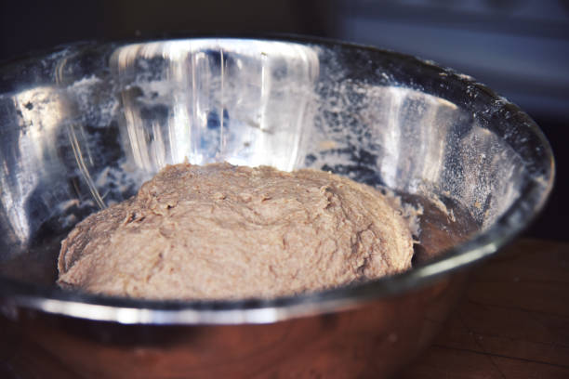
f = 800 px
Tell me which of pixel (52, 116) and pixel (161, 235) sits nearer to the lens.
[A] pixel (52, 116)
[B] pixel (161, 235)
B
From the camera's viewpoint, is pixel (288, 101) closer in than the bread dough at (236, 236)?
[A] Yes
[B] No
B
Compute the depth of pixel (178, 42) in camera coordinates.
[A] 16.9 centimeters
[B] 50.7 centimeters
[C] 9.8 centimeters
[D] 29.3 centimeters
B
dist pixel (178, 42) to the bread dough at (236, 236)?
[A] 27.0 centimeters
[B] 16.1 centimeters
B
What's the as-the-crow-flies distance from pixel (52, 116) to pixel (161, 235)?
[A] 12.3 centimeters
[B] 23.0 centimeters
A
